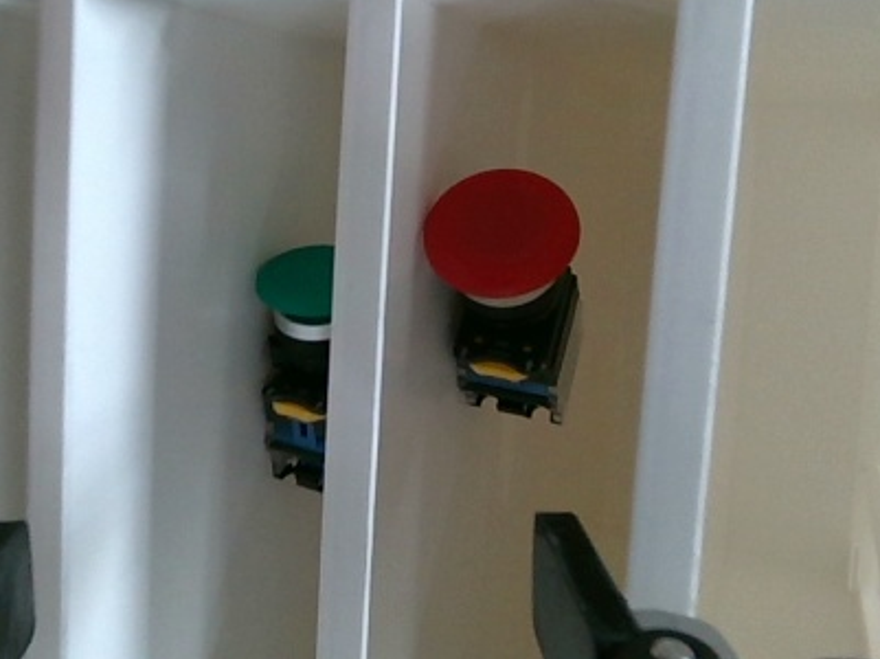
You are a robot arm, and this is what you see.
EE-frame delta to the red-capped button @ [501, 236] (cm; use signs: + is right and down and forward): (5.0, -5.3, 4.9)
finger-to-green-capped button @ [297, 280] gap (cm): 10.8
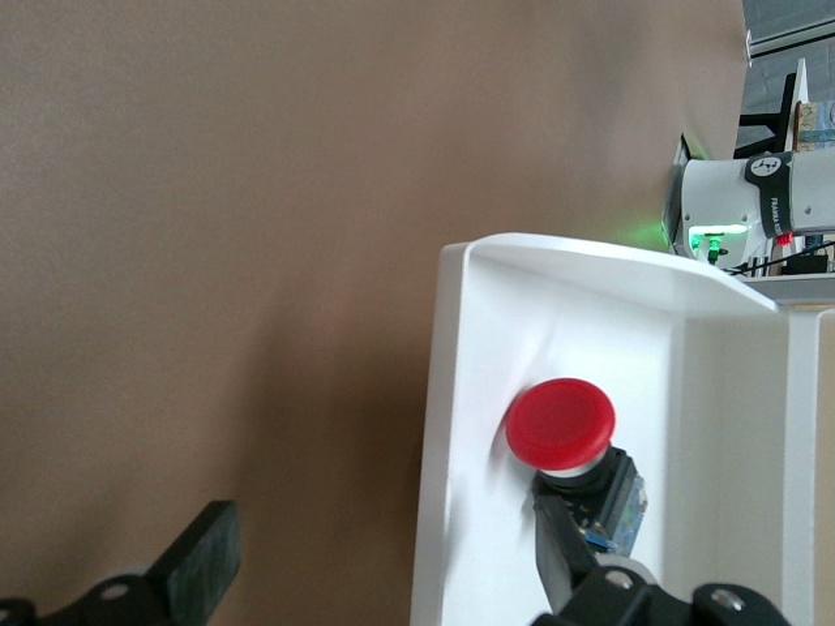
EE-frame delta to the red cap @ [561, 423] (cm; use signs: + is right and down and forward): (6.5, -1.8, 3.5)
